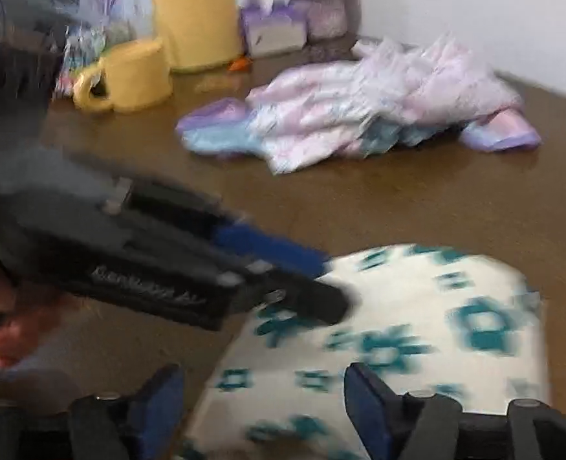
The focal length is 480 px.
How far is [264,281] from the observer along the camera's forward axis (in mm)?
179

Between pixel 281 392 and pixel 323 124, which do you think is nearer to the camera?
pixel 281 392

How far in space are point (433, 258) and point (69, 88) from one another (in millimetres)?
714

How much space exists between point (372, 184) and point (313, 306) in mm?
233

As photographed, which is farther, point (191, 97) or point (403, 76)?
point (191, 97)

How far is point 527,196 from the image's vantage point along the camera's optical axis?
369 mm

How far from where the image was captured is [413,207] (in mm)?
372

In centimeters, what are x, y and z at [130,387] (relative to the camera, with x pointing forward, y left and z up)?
(25.5, 8.6, -8.9)

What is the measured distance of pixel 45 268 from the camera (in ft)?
0.474

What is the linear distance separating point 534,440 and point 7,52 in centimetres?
19.5

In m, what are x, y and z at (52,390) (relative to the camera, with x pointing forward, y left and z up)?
(0.256, 0.139, -0.095)

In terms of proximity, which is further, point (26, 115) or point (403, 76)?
point (403, 76)

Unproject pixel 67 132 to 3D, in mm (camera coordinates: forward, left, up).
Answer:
(612, 295, 138)

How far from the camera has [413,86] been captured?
44.5 cm

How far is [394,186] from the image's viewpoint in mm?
399

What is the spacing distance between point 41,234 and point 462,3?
70.3cm

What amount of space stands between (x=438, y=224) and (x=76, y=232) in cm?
27.2

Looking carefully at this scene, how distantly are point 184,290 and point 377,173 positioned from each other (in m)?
0.294

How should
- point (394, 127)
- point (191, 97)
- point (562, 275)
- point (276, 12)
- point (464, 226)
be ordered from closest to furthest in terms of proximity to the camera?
point (562, 275) → point (464, 226) → point (394, 127) → point (191, 97) → point (276, 12)

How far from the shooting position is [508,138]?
43.3 centimetres

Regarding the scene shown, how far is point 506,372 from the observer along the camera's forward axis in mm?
163

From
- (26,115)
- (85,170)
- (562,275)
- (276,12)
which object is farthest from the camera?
(276,12)

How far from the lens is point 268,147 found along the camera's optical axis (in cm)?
45.2
